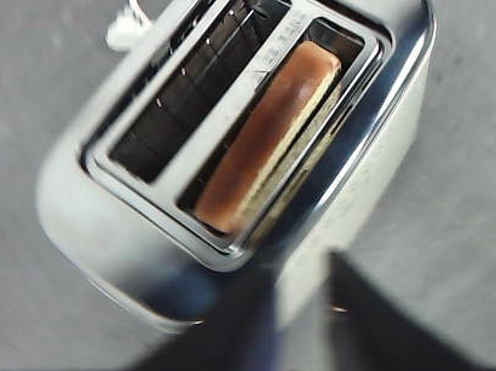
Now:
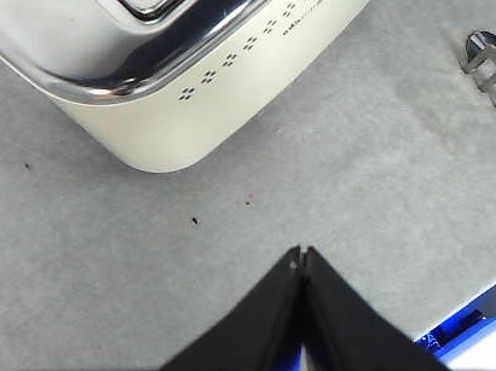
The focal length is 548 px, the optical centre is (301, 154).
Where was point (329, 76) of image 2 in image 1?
[391, 211]
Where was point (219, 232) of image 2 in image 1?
out of view
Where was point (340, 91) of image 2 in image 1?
[404, 223]
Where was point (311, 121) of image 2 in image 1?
[383, 257]
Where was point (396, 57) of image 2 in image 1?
[449, 181]
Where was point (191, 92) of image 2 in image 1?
hidden
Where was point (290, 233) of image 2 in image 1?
out of view
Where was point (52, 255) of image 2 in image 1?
out of view
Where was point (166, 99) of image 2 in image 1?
hidden
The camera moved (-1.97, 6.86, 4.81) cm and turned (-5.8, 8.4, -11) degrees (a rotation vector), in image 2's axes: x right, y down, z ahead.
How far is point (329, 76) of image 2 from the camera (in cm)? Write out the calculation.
Same point in image 1: (391, 211)
Lens distortion: small
Without the rotation = (391, 211) rotated by (5.8, -8.4, 11) degrees = (303, 163)
Parallax in y = 163 - 76 = 87 px
Pixels from centre = 163 - 154 = 9 px
Depth = (focal length · move down - pixels from centre · move ahead) / parallax = (548 · 6.86 - 9 · 4.81) / 87 = (3759.28 - 43.29) / 87 = 3715.99 / 87 = 42.7 cm
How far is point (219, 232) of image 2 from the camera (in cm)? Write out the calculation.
Same point in image 1: out of view, so can't triangulate
Depth by eye ≈ 38.8 cm
